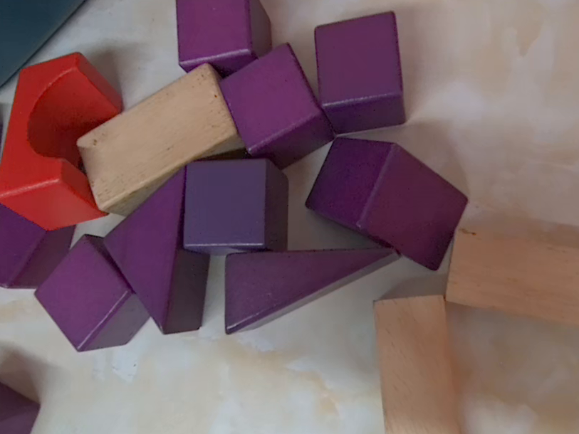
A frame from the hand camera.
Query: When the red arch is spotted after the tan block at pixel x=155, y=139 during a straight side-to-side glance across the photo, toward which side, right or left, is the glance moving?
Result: left
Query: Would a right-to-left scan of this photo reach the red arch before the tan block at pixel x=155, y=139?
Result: no
